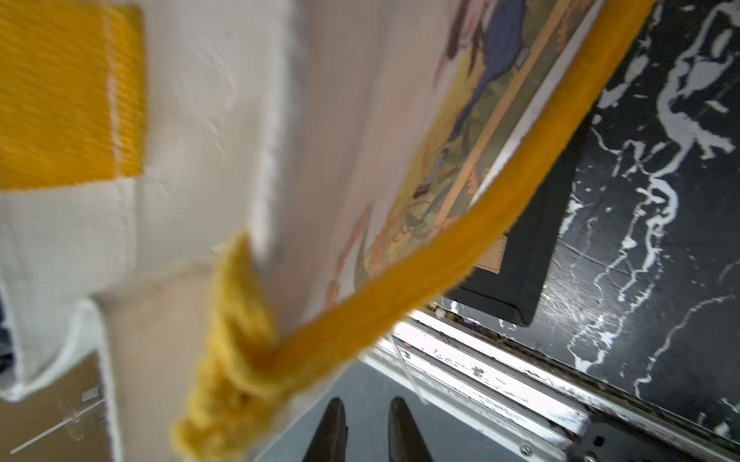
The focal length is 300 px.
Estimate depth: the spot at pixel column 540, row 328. Roughly 24.5 cm.
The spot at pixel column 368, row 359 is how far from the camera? Roughly 33.9 cm.
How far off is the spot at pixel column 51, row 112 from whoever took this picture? Roughly 8.0 cm.
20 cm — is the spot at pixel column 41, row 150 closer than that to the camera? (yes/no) Yes.
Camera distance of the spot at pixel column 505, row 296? Roughly 25.2 cm.
